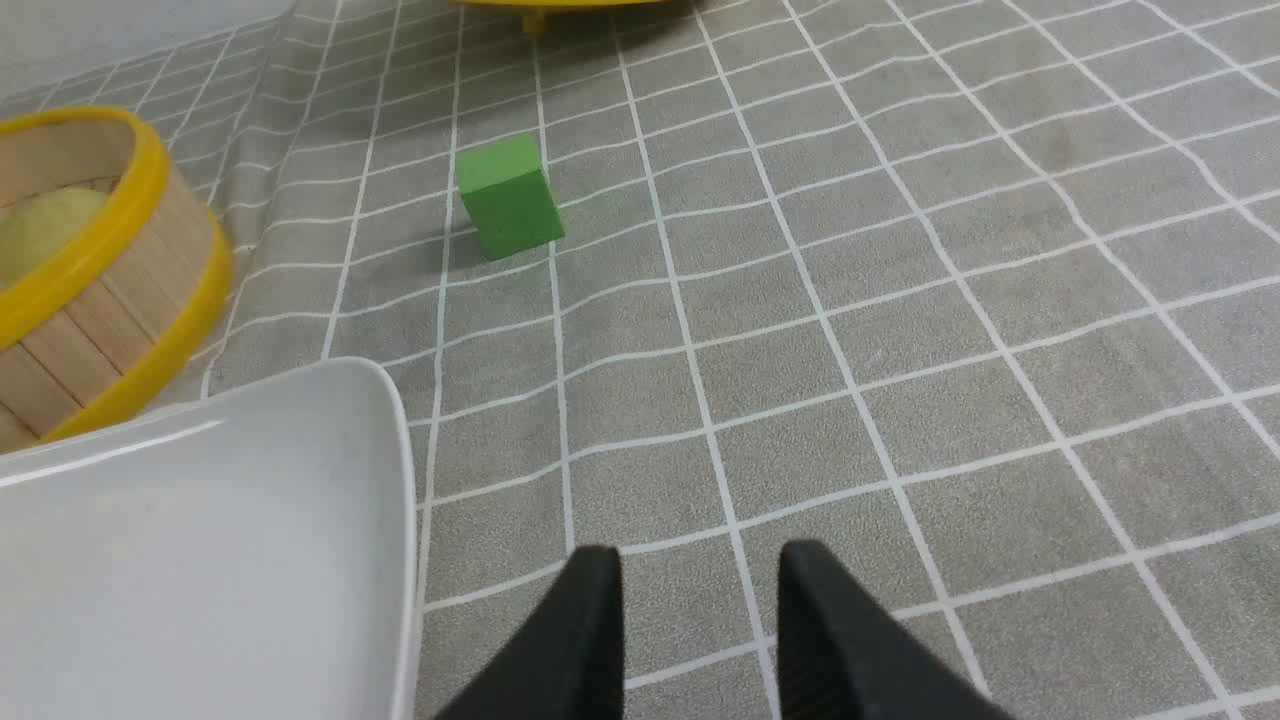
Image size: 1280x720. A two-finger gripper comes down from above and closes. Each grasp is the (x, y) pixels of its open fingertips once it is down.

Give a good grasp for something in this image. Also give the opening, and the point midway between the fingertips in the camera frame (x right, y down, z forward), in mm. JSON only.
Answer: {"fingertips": [[456, 233], [579, 194]], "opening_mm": 57, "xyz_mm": [-63, -73, 404]}

